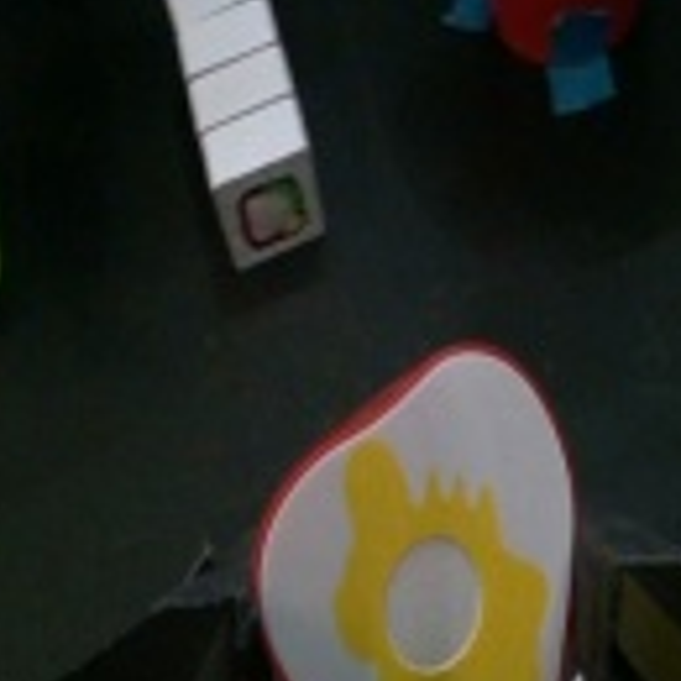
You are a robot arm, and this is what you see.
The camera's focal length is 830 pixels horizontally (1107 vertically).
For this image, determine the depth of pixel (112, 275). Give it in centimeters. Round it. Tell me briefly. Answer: Pixel (112, 275) lies at roughly 35 cm from the camera.
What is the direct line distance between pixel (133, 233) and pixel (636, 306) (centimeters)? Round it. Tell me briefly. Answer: distance from pixel (133, 233) to pixel (636, 306) is roughly 20 cm
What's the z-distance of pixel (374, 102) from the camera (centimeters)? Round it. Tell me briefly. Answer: Pixel (374, 102) appears at a camera distance of 37 cm.
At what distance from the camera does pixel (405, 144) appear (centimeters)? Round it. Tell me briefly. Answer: Pixel (405, 144) is at a depth of 35 cm.
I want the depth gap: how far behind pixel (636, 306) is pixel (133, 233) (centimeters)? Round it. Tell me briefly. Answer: The extra depth of pixel (133, 233) over pixel (636, 306) is 6 cm.
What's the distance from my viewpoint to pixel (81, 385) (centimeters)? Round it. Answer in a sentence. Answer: The distance from the camera to pixel (81, 385) comes out to 33 cm.
